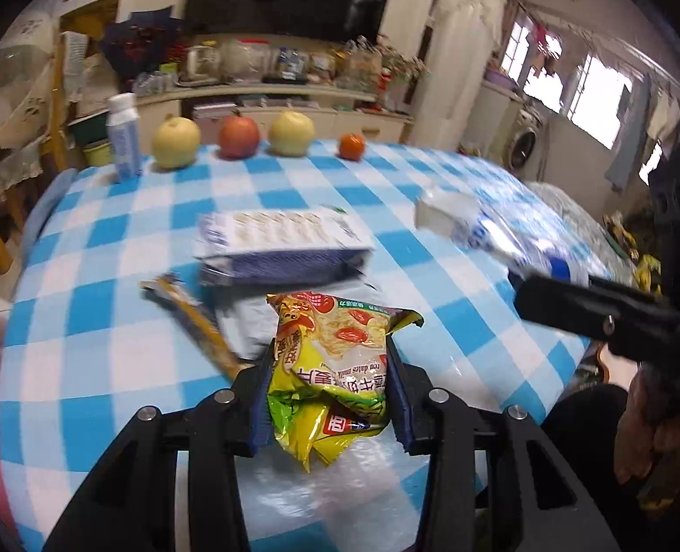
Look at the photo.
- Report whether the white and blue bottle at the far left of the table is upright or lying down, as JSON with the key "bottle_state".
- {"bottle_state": "upright"}
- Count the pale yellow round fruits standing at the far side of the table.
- Two
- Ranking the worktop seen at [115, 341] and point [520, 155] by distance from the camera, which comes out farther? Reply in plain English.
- Point [520, 155] is deeper.
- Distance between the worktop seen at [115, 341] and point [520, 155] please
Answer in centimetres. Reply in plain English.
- 290.9 centimetres
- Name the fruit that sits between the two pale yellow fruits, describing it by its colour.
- A red apple-like fruit sits between the two pale yellow fruits.
